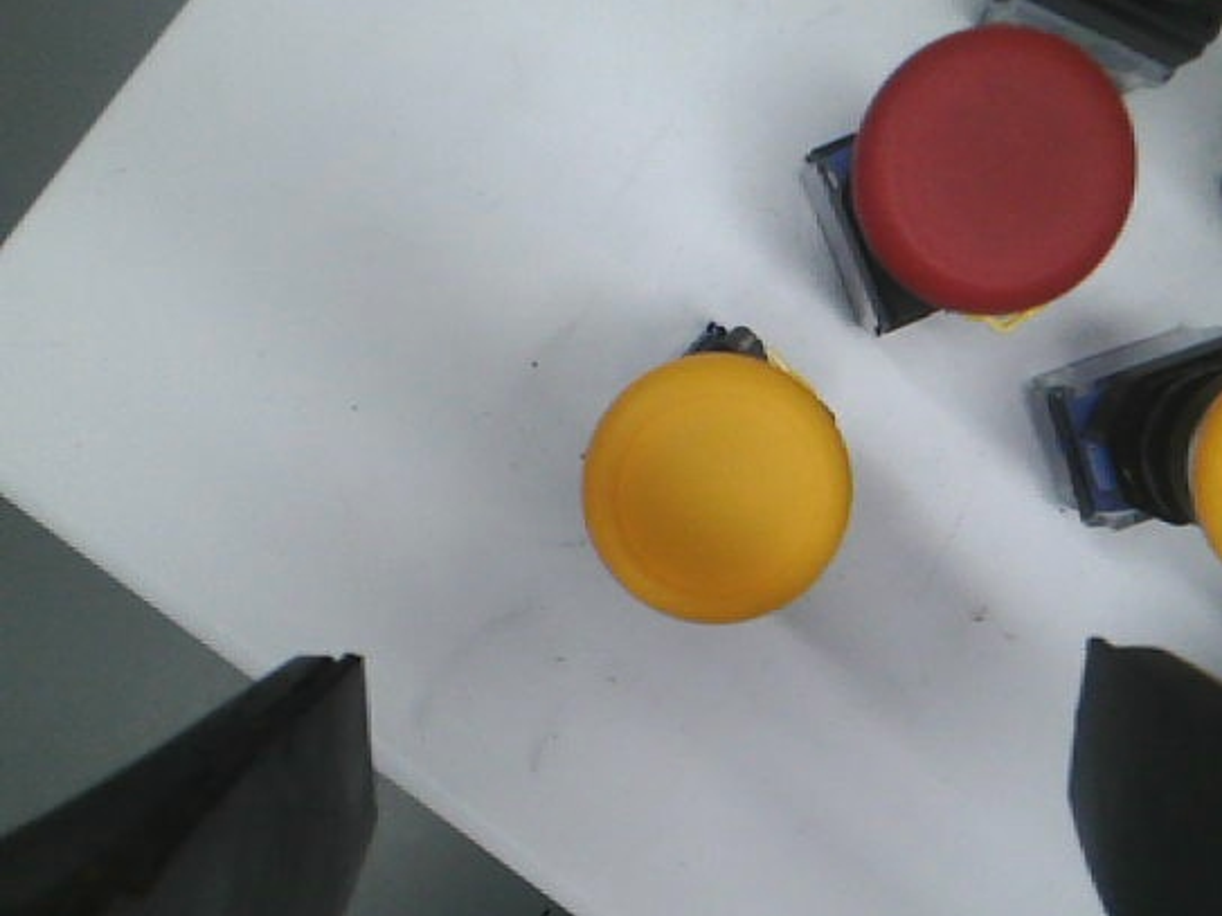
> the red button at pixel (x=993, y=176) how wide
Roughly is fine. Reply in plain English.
38 millimeters or so.
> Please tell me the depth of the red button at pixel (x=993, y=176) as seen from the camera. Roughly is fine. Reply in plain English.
Around 148 millimeters.
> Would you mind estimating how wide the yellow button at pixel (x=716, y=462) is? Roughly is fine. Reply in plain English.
37 millimeters wide.
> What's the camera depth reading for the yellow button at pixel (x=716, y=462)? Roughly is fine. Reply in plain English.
Around 152 millimeters.
